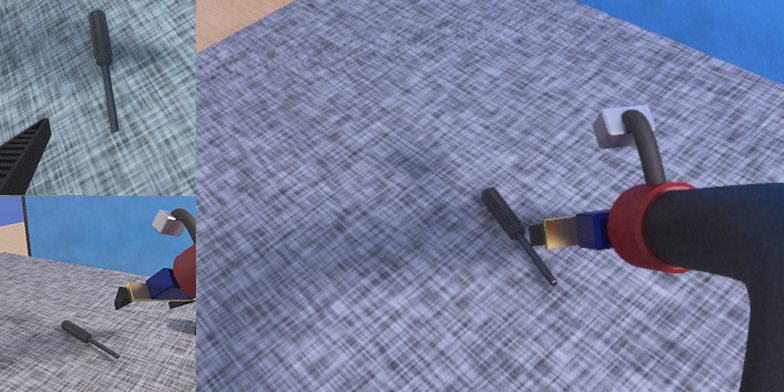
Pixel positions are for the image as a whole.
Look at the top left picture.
Forward distance along the tool axis, fingertips to the screwdriver at (103, 59) in centimeters? Number only.
11.3

What is the lateral distance, with direction, from the gripper tips to the screwdriver at (103, 59) in centimeters?
left 3.3

